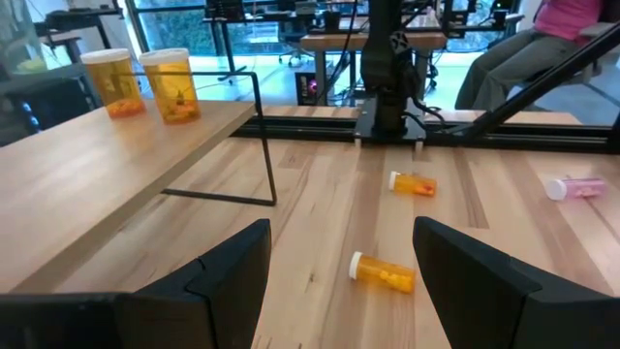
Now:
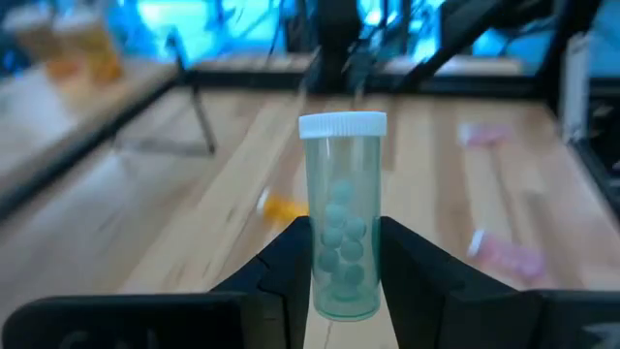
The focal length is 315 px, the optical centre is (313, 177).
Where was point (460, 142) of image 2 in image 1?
[549, 195]
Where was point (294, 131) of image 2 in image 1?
[359, 182]
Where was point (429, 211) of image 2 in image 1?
hidden
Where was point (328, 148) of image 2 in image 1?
moved
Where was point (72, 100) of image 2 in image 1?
[146, 142]
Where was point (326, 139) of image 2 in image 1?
moved
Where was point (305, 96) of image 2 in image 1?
[360, 145]
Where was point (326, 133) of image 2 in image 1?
moved
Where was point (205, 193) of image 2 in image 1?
[274, 252]
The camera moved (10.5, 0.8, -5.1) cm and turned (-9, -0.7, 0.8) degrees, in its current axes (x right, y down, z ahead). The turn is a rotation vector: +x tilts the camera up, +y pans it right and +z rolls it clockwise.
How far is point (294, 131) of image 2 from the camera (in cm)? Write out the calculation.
In image 1: (359, 182)
Lens distortion: small
With the camera's turn undone = (359, 182) rotated by (9, 0.7, -0.8) degrees = (363, 132)
Disparity in x = 363 - 294 = 69 px
Pixels from centre = 363 - 313 = 50 px
Depth = (focal length * move right - pixels from centre * move ahead) / disparity = (315 * 10.5 - 50 * (-5.1)) / 69 = (3307.5 - (-255)) / 69 = 3562.5 / 69 = 51.6 cm
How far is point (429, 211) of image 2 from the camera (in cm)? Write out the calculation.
In image 1: hidden, so can't triangulate
Estimated depth: about 36.7 cm
